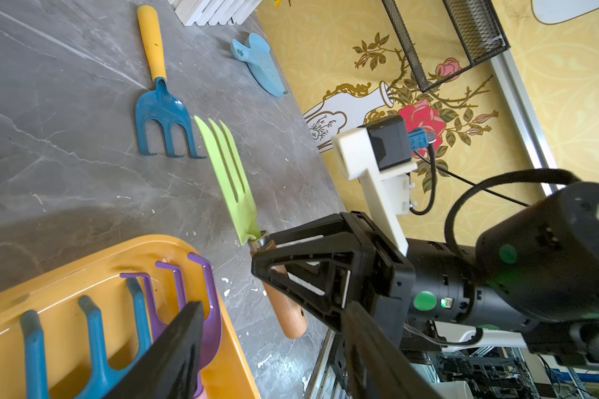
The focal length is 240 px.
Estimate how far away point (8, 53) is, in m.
0.20
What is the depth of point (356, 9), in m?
0.58
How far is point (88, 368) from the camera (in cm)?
17.5
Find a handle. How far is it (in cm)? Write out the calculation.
Position in the image: (148, 19)
Endpoints: (145, 5), (158, 77)
Size in pixels = √((158 - 145)² + (77 - 5)²) = 73 px
Real size ≈ 9.9 cm
Distance = focal length · real size / size in pixels = 240 · 9.9 / 73 = 32.5 cm
